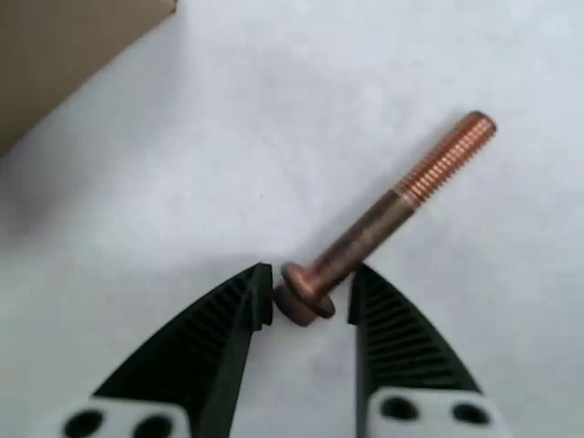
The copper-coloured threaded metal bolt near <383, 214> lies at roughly 121 mm from the camera.
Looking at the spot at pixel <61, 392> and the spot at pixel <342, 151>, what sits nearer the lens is the spot at pixel <342, 151>.
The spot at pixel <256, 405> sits 146 mm from the camera.
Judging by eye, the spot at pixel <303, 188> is 123 mm from the camera.
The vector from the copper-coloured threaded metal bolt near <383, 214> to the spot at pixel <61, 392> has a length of 129 mm.
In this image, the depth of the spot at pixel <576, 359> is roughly 137 mm.
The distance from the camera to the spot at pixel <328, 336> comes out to 137 mm.
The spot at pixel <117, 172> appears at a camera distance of 124 mm.
